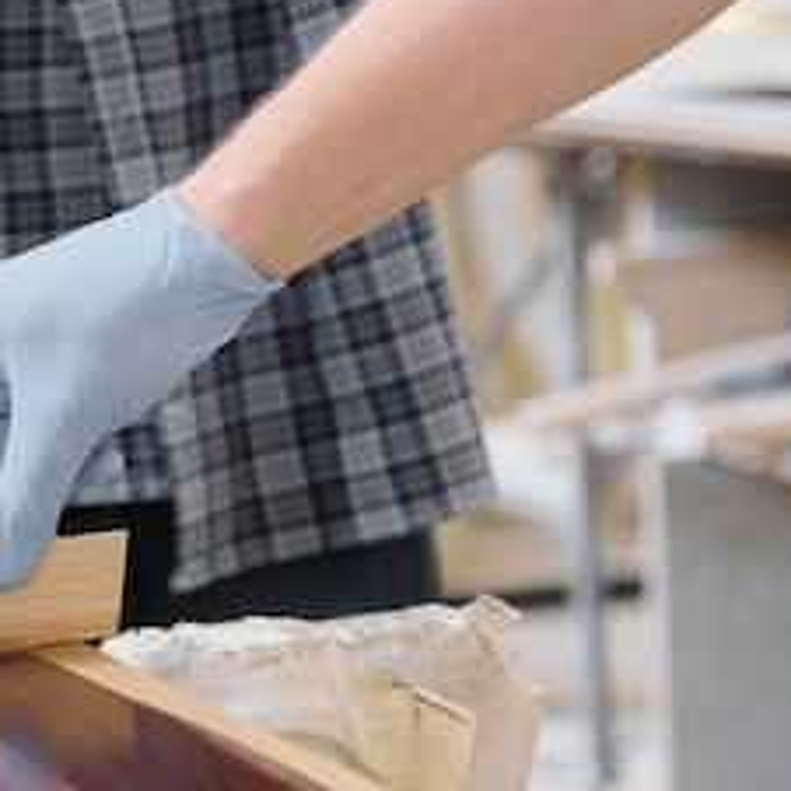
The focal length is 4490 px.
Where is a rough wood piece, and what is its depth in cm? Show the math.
Location: (372, 694)
Opposite edges: (106, 642), (537, 729)
Apparent span = √((537 - 106)² + (729 - 642)²) = 440 px
Physical span ≈ 18.6 cm
Depth = focal length · physical span / apparent span = 4490 · 18.6 / 440 = 189.8 cm
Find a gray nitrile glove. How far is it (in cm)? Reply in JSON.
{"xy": [68, 369], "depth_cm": 195.0}
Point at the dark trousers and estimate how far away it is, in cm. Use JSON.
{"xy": [145, 572], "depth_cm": 229.6}
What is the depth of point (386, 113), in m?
1.881
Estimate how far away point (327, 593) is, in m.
2.336
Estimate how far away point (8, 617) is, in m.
1.898
